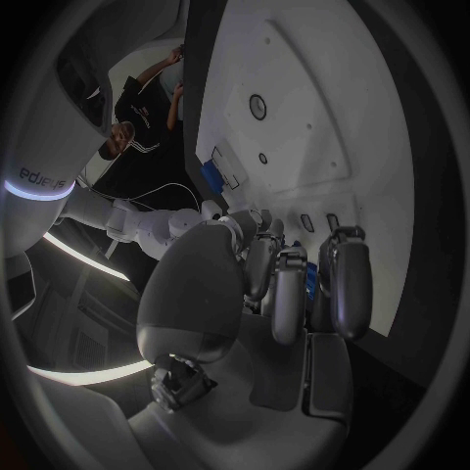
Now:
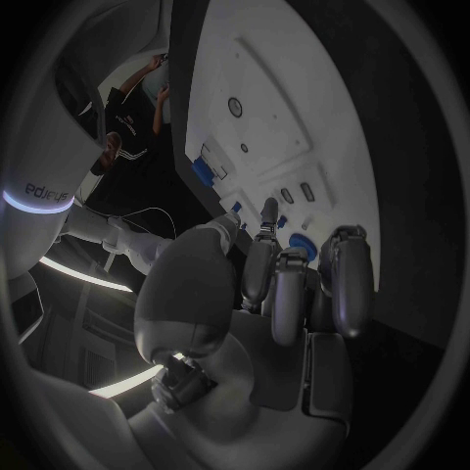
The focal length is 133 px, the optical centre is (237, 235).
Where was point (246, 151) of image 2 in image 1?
[264, 162]
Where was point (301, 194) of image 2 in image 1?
[325, 225]
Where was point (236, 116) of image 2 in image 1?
[258, 118]
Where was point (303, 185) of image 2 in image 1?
[329, 216]
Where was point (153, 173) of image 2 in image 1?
[163, 168]
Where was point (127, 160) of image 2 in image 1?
[139, 151]
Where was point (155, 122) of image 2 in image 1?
[169, 118]
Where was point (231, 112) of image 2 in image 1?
[252, 112]
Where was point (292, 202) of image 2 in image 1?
[312, 231]
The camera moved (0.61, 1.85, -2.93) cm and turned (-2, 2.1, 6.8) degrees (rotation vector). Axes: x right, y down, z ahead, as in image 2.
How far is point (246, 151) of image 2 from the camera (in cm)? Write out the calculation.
Match in image 1: (264, 162)
Lens distortion: too large to triangulate
Depth by eye: about 17.6 cm
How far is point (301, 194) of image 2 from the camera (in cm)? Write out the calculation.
Match in image 1: (325, 225)
Lens distortion: too large to triangulate
Depth by eye: about 15.8 cm
